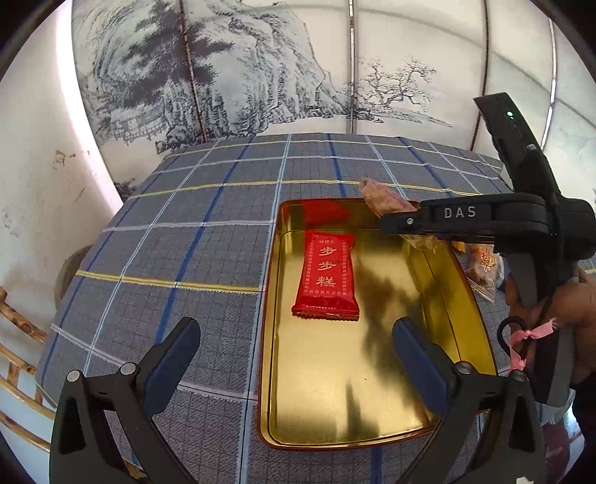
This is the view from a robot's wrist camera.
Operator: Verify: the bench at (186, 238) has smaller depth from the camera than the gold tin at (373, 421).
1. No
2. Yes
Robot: 1
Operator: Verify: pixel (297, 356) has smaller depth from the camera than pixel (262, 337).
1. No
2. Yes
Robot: 1
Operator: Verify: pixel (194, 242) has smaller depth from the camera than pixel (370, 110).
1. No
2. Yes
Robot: 2
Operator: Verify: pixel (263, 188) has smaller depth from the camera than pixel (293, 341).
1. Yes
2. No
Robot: 2
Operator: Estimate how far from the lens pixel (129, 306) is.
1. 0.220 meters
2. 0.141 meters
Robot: 1
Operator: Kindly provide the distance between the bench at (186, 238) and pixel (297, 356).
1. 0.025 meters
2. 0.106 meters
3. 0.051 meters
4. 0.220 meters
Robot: 4
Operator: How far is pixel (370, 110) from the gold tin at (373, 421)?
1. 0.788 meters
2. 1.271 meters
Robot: 1
